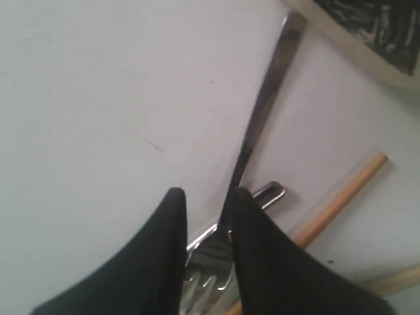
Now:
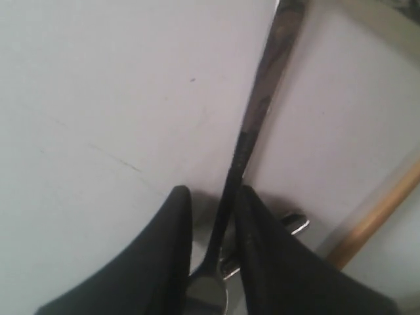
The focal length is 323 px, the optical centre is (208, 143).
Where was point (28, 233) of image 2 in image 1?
[66, 202]
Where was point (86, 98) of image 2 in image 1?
[126, 99]
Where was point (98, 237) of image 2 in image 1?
[122, 208]
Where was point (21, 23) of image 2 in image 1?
[83, 38]
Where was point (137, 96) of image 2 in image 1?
[165, 101]
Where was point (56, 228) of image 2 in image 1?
[89, 199]
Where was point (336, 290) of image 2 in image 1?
on the gripper
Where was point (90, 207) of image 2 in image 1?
[118, 184]
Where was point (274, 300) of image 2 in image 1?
on the gripper
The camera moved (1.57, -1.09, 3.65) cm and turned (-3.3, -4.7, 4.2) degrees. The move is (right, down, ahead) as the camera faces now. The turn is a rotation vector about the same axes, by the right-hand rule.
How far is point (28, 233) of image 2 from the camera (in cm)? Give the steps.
In image 1: (66, 202)
Lens distortion: small
Without the rotation = (66, 202) rotated by (3.3, 4.7, -4.2) degrees = (102, 190)
Shift in x = 102 - 28 = 74 px
Pixels from centre = 102 - 208 = -106 px
Depth = (focal length * move right - pixels from centre * move ahead) / shift = (323 * 1.57 - (-106) * 3.65) / 74 = (507.11 - (-386.9)) / 74 = 894.01 / 74 = 12.1 cm
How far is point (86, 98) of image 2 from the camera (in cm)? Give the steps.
In image 1: (126, 99)
Lens distortion: small
Without the rotation = (126, 99) rotated by (3.3, 4.7, -4.2) degrees = (149, 86)
Shift in x = 149 - 86 = 63 px
Pixels from centre = 149 - 208 = -59 px
Depth = (focal length * move right - pixels from centre * move ahead) / shift = (323 * 1.57 - (-59) * 3.65) / 63 = (507.11 - (-215.35)) / 63 = 722.46 / 63 = 11.5 cm
